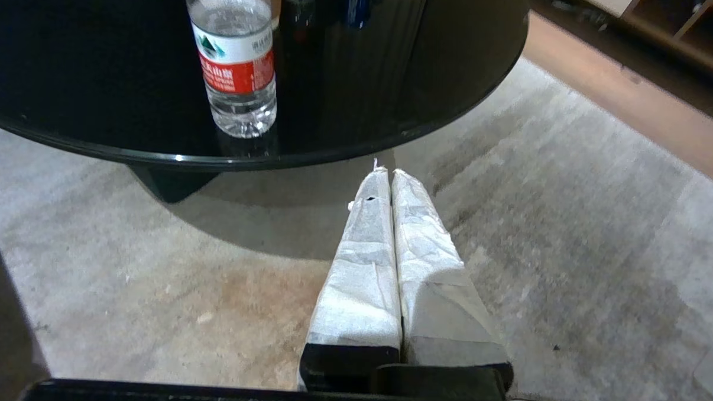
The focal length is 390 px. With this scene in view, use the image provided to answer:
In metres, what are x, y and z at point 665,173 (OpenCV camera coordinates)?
(0.892, -0.078, 1.112)

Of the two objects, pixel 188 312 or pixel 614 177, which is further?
pixel 614 177

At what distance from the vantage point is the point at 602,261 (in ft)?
2.958

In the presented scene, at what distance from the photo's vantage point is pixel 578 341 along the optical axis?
77.9 centimetres

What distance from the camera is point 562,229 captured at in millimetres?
936

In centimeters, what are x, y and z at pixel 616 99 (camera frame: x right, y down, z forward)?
(86.4, -33.6, 128.4)

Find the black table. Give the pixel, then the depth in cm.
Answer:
[446, 73], 50.9 cm

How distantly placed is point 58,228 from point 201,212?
10.65 inches

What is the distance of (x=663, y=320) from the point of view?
837mm

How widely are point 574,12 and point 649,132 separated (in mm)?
673

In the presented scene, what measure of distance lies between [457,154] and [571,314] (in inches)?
18.06

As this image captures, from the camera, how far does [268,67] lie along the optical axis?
1.109 ft

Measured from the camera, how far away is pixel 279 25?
512mm

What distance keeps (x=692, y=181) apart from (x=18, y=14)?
1.527 meters

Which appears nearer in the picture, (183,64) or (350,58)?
(183,64)

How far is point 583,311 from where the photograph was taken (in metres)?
0.819

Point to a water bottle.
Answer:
(233,60)

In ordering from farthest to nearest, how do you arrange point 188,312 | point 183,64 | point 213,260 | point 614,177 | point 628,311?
point 614,177, point 628,311, point 213,260, point 188,312, point 183,64

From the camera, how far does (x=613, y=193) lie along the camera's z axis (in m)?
1.033
